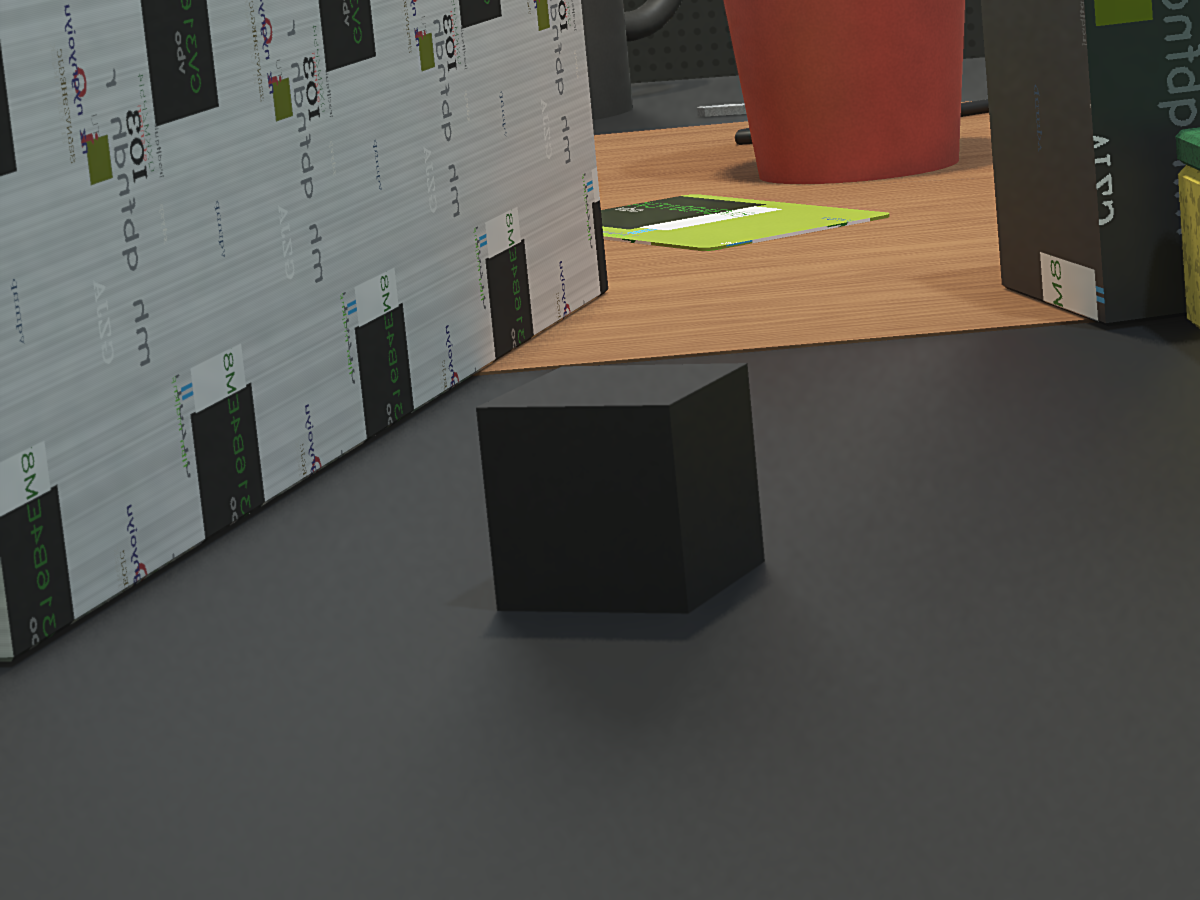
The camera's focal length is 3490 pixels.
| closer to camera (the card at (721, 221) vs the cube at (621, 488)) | The cube |
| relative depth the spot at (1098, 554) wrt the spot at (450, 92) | -17.7cm |
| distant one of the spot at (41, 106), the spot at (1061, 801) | The spot at (41, 106) |
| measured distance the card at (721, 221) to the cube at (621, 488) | 37.6cm |
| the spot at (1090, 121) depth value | 64.5cm |
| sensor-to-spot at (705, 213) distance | 85.8cm |
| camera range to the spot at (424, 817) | 39.0cm |
